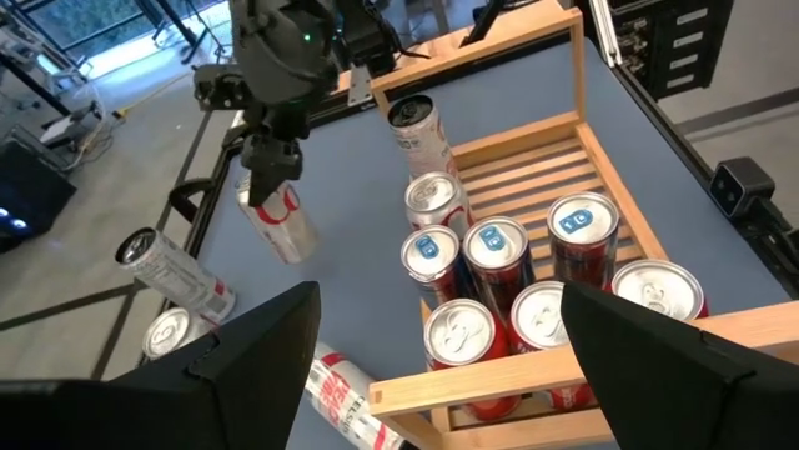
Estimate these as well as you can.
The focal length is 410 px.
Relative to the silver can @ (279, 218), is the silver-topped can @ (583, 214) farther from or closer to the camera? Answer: Closer.
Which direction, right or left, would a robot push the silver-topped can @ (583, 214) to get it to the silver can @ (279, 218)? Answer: Left.
